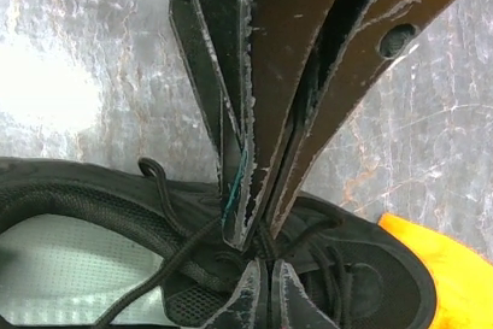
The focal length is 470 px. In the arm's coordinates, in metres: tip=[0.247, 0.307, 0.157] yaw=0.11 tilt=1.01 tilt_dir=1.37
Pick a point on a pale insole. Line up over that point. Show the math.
Pale insole: at (56, 270)
Where the gripper would land: (233, 272)
Error right in the image ≈ -0.060 m
Error up in the image ≈ 0.000 m
Image right, in the arm's axes = (cos(yaw), sin(yaw)) = (cos(0.11), sin(0.11)) = (0.994, 0.110)
Image up, in the arm's axes = (-sin(yaw), cos(yaw)) = (-0.110, 0.994)
Move = error right × image right + error up × image up = -0.060 × (0.994, 0.110) + 0.000 × (-0.110, 0.994) = (-0.060, -0.007) m
Goal = tip + move = (0.247, 0.307) + (-0.060, -0.007) = (0.187, 0.300) m
Distance to move = √((-0.060)² + (-0.007)²) = 0.060 m
Lined up before the move (within 0.02 m)? 0.060 ≥ 0.02, so no
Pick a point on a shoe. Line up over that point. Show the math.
Shoe: at (27, 256)
Where the gripper would land: (233, 272)
Error right in the image ≈ -0.072 m
Error up in the image ≈ 0.006 m
Image right, in the arm's axes = (cos(yaw), sin(yaw)) = (cos(0.11), sin(0.11)) = (0.994, 0.110)
Image up, in the arm's axes = (-sin(yaw), cos(yaw)) = (-0.110, 0.994)
Move = error right × image right + error up × image up = -0.072 × (0.994, 0.110) + 0.006 × (-0.110, 0.994) = (-0.072, -0.002) m
Goal = tip + move = (0.247, 0.307) + (-0.072, -0.002) = (0.175, 0.305) m
Distance to move = √((-0.072)² + (-0.002)²) = 0.072 m
Lined up before the move (within 0.02 m)? 0.072 ≥ 0.02, so no
